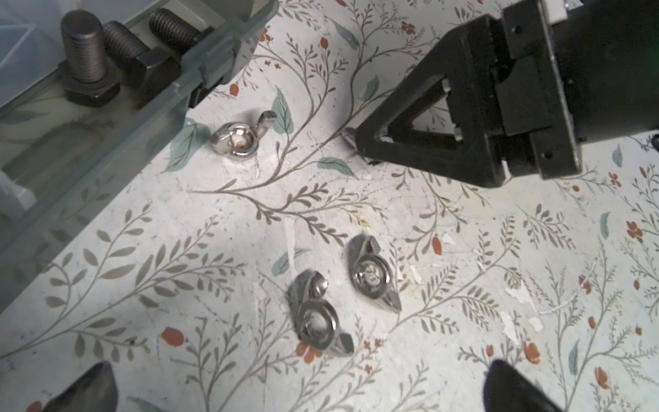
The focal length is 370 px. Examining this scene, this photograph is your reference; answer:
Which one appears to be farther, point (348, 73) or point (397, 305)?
point (348, 73)

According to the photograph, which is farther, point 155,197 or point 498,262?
point 498,262

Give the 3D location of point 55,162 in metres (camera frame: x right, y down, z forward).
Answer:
(-0.122, -0.018, 0.154)

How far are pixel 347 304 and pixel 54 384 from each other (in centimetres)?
12.7

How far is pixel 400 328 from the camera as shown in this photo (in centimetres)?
20.5

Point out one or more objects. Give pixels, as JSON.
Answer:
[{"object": "grey-green organizer case", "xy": [113, 161]}]

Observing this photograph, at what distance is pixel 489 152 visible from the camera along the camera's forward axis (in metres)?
0.165

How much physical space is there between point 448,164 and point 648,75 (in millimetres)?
75

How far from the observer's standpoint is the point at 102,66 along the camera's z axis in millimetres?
156

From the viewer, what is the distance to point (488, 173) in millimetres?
168

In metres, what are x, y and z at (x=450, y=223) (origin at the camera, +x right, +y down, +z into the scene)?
(0.077, 0.010, 0.248)

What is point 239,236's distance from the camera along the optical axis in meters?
0.182

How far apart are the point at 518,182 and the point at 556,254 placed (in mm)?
53

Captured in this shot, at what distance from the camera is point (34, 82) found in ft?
0.510

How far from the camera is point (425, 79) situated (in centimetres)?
17.5

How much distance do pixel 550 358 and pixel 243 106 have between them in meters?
0.231

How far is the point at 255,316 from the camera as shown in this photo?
0.173m

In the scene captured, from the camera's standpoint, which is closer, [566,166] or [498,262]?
[566,166]
